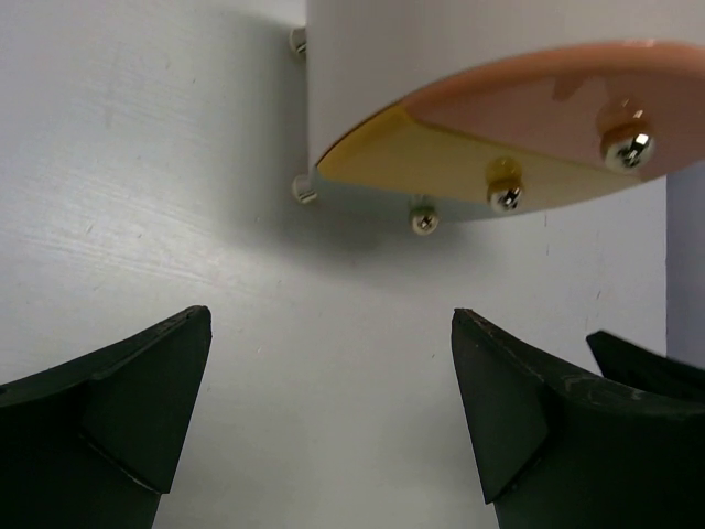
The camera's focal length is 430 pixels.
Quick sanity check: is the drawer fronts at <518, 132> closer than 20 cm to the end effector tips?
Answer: yes
